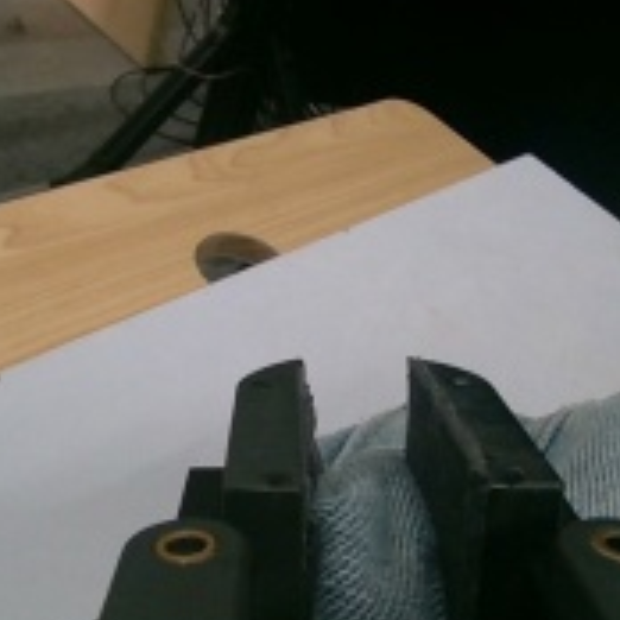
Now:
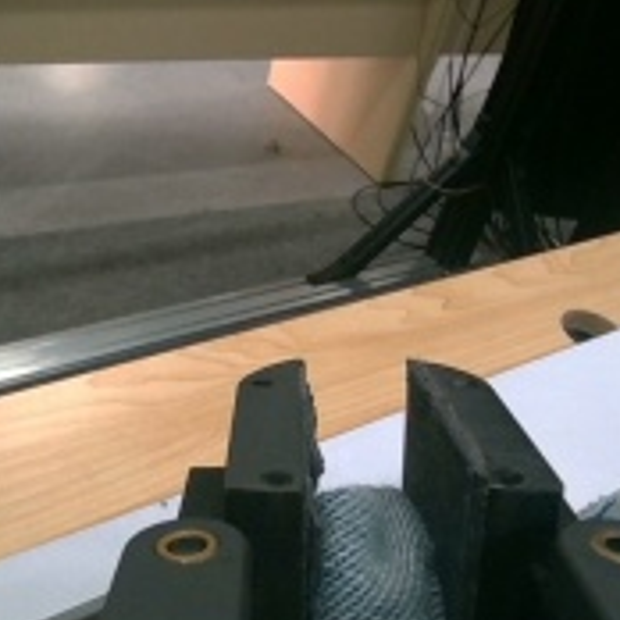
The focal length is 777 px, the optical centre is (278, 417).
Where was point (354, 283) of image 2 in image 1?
hidden
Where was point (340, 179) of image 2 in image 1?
[97, 64]
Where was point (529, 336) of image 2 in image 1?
[138, 279]
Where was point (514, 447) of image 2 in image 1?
on the gripper
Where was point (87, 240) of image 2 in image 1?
out of view
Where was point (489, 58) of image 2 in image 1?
out of view
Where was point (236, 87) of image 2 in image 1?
out of view
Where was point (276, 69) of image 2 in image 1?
out of view
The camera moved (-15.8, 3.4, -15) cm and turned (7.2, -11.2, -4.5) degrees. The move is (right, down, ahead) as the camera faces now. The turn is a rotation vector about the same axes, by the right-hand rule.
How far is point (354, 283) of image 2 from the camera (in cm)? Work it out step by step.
Match in image 1: hidden, so can't triangulate
Depth: about 166.6 cm
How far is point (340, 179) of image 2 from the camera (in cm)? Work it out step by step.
Match in image 1: (97, 64)
Lens distortion: small
Corrected for the turn = (97, 64) rotated by (-7.2, 11.2, 4.5) degrees = (279, 176)
Shift in x = 279 - 340 = -61 px
Pixels from centre = 279 - 278 = 1 px
Depth = (focal length * move right - pixels from centre * move ahead) / shift = (777 * (-15.8) - 1 * (-15)) / (-61) = (-12276.6 - (-15)) / (-61) = -12261.6 / (-61) = 201.0 cm
